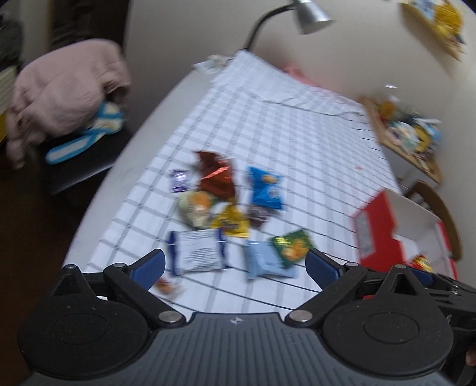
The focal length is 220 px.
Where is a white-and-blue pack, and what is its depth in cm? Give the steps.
Location: (195, 252)
Opposite edges: (192, 230), (198, 272)
Span in the image = √((198 - 192)² + (272 - 230)²) = 42 px
True span ≈ 5.8 cm
Depth = focal length · true span / span in the image = 220 · 5.8 / 42 = 30.4 cm
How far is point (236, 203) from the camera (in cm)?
34.0
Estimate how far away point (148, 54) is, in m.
0.917
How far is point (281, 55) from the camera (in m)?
0.886
